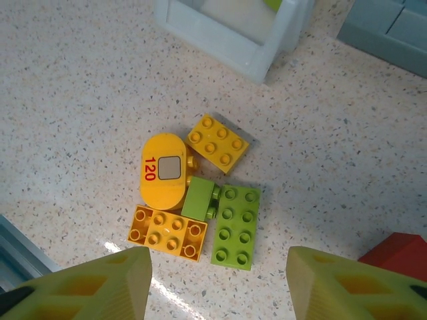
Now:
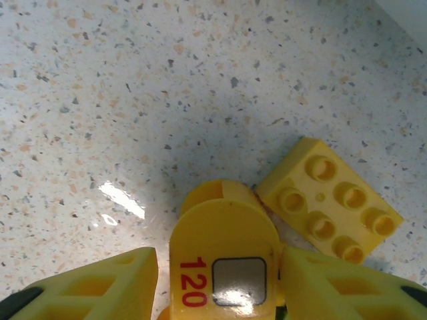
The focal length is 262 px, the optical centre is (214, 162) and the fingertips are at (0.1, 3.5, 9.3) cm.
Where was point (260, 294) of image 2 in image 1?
[178, 173]
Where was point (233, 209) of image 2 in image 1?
[167, 136]
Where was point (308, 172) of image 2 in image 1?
[203, 124]
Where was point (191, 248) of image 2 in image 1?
[150, 153]
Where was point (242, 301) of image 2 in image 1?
[170, 177]
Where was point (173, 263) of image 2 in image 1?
[143, 160]
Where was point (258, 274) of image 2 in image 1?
[177, 164]
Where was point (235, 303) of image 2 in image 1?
[167, 178]
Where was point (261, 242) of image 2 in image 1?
[178, 149]
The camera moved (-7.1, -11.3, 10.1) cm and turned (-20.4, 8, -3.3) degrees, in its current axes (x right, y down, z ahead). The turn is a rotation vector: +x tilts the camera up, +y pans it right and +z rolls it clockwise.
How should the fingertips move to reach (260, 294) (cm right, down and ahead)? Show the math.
Match in image 1: (178, 173)
Lens distortion: small
Corrected for the turn = (178, 173) rotated by (20.4, -8, 3.3) degrees = (139, 72)
Shift in y = 72 − 294 = -222 px
Pixels from centre = 72 − 162 = -90 px
Depth = (focal length × move down − pixels from centre × move ahead) ÷ shift = (262 × (-11.3) − (-90) × 10.1) ÷ (-222) = (-2960.6 − (-909)) ÷ (-222) = -2051.6 ÷ (-222) = 9.2 cm
Right of the camera = (x − centre x) × depth ÷ focal length = (260 − 214) × 9.2 ÷ 262 = 1.6 cm
Down from the camera = (y − centre y) × depth ÷ focal length = (294 − 162) × 9.2 ÷ 262 = 4.6 cm
From the fingertips = (right, down, depth) − fingertips = (1.6, 4.6, 9.2) − (0.1, 3.5, 9.3) = (1.5, 1.1, -0.1) cm
Between the fingers? maybe
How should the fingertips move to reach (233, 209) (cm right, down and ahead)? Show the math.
Match in image 1: (167, 136)
Lens distortion: small
Corrected for the turn = (167, 136) rotated by (20.4, -8, 3.3) degrees = (125, 26)
Shift in y = 26 − 209 = -183 px
Pixels from centre = 26 − 162 = -136 px
Depth = (focal length × move down − pixels from centre × move ahead) ÷ shift = (262 × (-11.3) − (-136) × 10.1) ÷ (-183) = (-2960.6 − (-1373.6)) ÷ (-183) = -1587 ÷ (-183) = 8.7 cm
Right of the camera = (x − centre x) × depth ÷ focal length = (233 − 214) × 8.7 ÷ 262 = 0.6 cm
Down from the camera = (y − centre y) × depth ÷ focal length = (209 − 162) × 8.7 ÷ 262 = 1.6 cm
From the fingertips = (right, down, depth) − fingertips = (0.6, 1.6, 8.7) − (0.1, 3.5, 9.3) = (0.5, -1.9, -0.6) cm
Between the fingers? no
